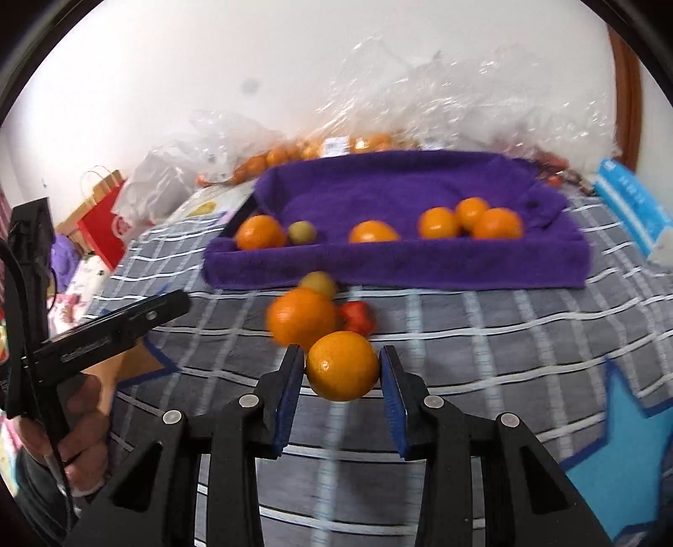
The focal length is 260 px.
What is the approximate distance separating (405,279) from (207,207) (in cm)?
35.2

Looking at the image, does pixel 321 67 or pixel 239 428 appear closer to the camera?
pixel 239 428

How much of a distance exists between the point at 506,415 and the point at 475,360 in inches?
3.01

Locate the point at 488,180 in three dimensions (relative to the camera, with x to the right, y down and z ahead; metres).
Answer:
(0.185, -0.135, 0.269)

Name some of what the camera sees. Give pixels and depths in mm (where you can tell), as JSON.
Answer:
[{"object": "red paper bag", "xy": [105, 227]}, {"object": "greenish fruit", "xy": [302, 232], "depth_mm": 225}, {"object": "red fruit", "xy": [358, 318], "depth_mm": 153}, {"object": "purple towel-lined tray", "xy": [396, 269], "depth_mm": 176}, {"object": "orange", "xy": [343, 365], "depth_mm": 100}, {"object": "yellowish fruit", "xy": [320, 284]}]

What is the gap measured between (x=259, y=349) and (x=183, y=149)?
1.182 feet

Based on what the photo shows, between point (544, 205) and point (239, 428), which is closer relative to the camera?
point (239, 428)

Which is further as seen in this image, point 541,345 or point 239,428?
point 541,345

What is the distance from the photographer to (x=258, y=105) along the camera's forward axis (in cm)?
43.0

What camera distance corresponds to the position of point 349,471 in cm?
10.2

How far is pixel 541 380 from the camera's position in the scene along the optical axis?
111 mm

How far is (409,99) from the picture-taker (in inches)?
13.11

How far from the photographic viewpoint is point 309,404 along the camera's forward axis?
13.4 cm

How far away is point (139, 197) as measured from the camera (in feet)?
1.492

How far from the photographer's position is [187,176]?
1.727ft

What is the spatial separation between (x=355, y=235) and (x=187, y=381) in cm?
16.6

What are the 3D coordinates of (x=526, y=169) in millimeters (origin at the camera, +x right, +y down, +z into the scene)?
(261, -166, 268)

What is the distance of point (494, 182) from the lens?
0.262 meters
